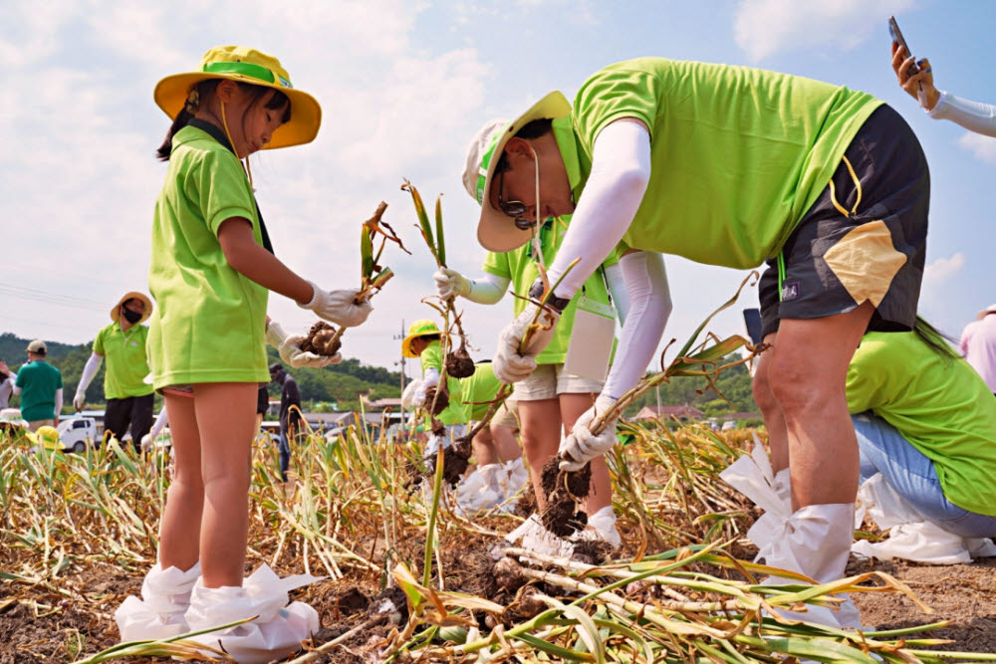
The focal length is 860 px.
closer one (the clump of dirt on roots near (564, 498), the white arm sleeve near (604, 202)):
the white arm sleeve
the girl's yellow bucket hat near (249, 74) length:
1.2 ft
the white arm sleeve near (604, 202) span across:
0.3 ft
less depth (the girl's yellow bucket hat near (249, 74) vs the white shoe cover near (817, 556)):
the white shoe cover
